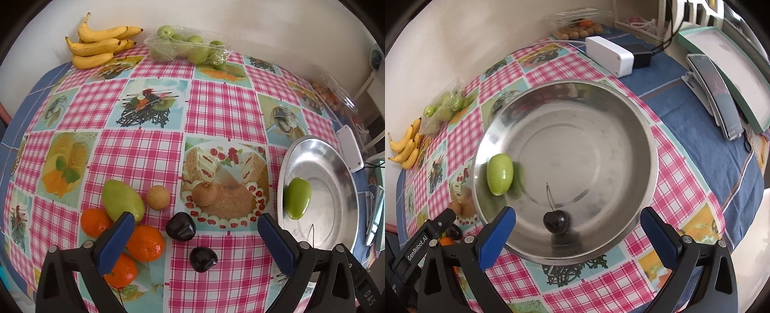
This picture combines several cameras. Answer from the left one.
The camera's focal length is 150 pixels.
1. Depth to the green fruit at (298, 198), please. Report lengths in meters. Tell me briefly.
The green fruit at (298, 198) is at a depth of 0.146 m.
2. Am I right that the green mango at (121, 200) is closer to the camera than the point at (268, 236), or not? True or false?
false
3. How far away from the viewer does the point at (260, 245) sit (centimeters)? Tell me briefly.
In this image, the depth of the point at (260, 245) is roughly 14.8 cm.
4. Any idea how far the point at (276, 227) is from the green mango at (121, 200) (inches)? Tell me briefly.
The estimated distance from the green mango at (121, 200) to the point at (276, 227) is 5.0 in.
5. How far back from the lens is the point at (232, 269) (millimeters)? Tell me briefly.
The estimated depth of the point at (232, 269) from the camera is 135 mm.
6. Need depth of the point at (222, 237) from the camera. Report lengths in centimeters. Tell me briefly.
The point at (222, 237) is at a depth of 15.0 cm.
